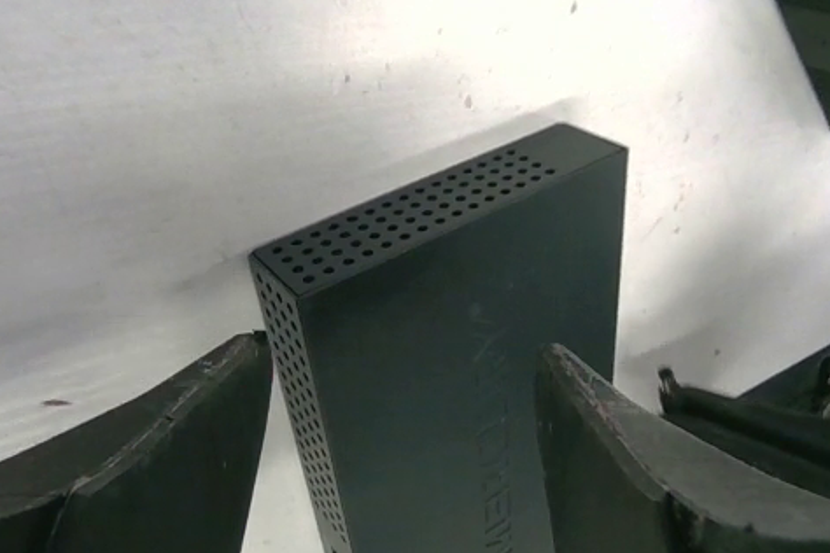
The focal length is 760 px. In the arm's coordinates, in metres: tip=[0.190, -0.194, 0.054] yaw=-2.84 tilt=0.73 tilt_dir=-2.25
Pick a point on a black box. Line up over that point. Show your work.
Black box: at (421, 293)
Where the gripper would land: (342, 307)
Error right in the picture ≈ 0.020 m
Error up in the picture ≈ -0.003 m
Picture right, in the arm's axes = (cos(yaw), sin(yaw)) = (cos(-2.84), sin(-2.84)) = (-0.955, -0.297)
Picture up, in the arm's axes = (-sin(yaw), cos(yaw)) = (0.297, -0.955)
Move = error right × picture right + error up × picture up = 0.020 × (-0.955, -0.297) + (-0.003) × (0.297, -0.955) = (-0.020, -0.003) m
Target = tip + move = (0.190, -0.194) + (-0.020, -0.003) = (0.170, -0.197) m
Distance to move = √((-0.020)² + (-0.003)²) = 0.02022 m
Already lined up (within 0.02 m)? 0.02022 ≥ 0.02, so no
